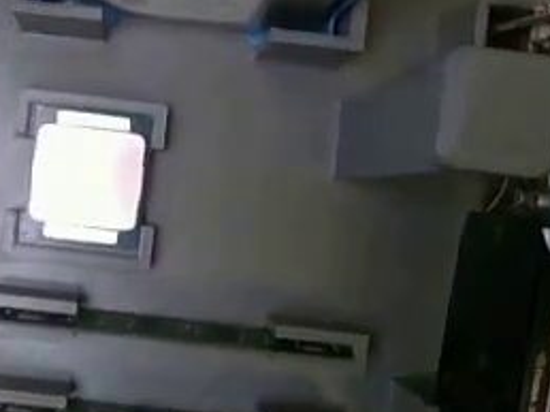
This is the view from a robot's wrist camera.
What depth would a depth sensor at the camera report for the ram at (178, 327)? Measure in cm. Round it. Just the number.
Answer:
33
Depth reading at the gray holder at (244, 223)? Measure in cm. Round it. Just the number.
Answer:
34
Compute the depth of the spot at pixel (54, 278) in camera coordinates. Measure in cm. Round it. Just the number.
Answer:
32
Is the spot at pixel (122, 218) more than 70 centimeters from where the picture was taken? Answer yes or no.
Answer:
no
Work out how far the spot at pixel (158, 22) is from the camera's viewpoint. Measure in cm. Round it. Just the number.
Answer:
33
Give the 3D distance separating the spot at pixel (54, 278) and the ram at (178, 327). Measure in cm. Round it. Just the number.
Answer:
5
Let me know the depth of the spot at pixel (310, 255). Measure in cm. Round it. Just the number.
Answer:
34
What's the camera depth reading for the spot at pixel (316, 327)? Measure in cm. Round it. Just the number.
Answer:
34
